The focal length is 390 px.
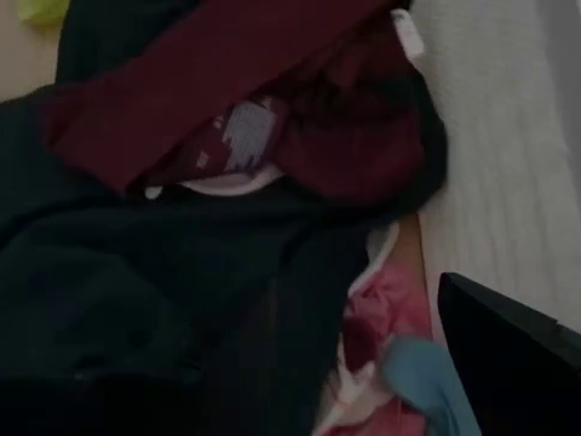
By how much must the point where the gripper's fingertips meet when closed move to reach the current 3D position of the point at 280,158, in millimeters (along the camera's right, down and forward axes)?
(-24, -54, 122)

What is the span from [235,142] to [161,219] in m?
0.06

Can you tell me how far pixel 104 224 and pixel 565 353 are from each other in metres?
0.23

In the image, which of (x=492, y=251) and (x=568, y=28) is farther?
(x=492, y=251)

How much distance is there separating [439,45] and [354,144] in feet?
0.41

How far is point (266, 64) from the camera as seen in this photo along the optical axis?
22.5 cm

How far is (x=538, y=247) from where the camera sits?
177mm

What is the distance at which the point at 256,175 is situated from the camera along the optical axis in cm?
24.4

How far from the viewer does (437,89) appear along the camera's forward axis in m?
0.30

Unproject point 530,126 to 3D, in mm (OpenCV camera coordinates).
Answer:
(116, -44, 181)

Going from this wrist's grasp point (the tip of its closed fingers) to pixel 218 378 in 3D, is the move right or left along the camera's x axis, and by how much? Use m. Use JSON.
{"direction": "left", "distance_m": 0.030}

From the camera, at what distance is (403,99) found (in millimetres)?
254

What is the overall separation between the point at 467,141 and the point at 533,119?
2.71 inches

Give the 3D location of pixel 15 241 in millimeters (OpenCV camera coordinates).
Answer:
(-152, 13, 227)

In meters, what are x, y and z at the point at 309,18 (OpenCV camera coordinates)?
(0.012, -0.119, 0.234)

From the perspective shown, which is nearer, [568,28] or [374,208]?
[568,28]

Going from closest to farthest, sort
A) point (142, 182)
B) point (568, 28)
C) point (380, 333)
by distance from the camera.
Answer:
point (568, 28) → point (142, 182) → point (380, 333)

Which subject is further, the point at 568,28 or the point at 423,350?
the point at 423,350

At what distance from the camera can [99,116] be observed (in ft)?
0.72

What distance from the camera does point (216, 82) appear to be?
220 mm

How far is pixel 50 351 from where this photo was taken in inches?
8.12

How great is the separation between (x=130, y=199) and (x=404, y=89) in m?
0.19

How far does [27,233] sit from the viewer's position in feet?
0.74

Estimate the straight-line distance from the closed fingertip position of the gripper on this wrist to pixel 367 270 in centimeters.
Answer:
19.4

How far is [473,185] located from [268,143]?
5.15 inches

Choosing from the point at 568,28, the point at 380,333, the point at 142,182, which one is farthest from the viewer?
the point at 380,333

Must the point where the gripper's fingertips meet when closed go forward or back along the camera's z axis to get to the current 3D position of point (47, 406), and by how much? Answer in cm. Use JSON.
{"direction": "back", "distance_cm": 7.0}
